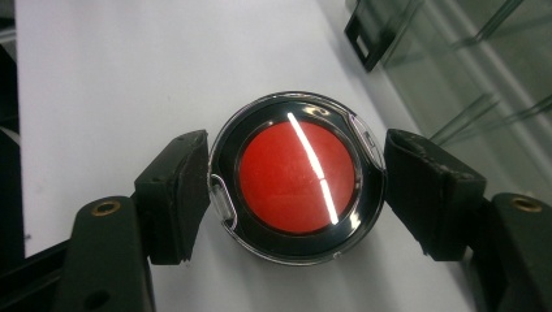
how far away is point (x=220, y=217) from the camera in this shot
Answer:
9.0 centimetres.
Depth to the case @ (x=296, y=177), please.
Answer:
9.0 centimetres.
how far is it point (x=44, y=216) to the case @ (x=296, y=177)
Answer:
10.6 centimetres.
